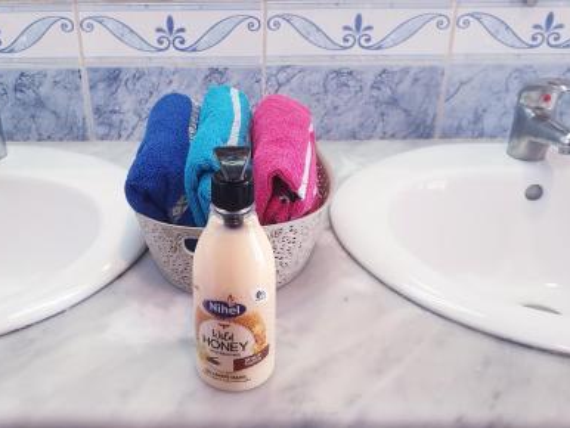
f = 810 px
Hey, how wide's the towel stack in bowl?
19.2 cm
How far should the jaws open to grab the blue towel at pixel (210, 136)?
5.9 cm
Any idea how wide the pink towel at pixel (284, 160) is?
6.5 cm
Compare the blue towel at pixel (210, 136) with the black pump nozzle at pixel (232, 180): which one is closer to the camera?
the black pump nozzle
